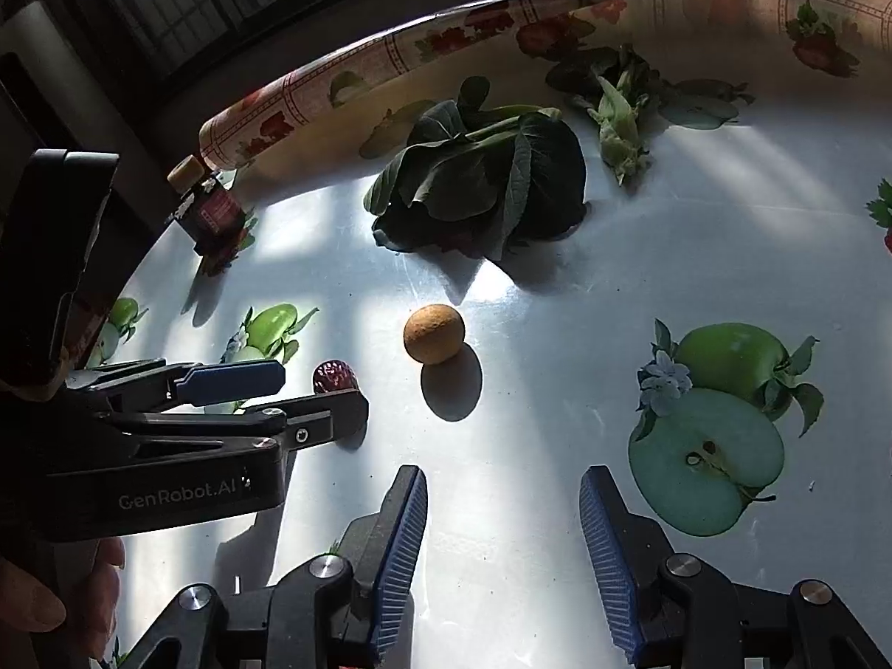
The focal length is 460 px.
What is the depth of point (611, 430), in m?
0.171
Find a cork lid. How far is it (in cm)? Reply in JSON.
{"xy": [190, 171], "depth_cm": 31.8}
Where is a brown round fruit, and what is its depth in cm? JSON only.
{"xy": [432, 334], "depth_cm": 19.4}
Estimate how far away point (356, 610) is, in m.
0.069
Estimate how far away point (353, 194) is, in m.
0.333
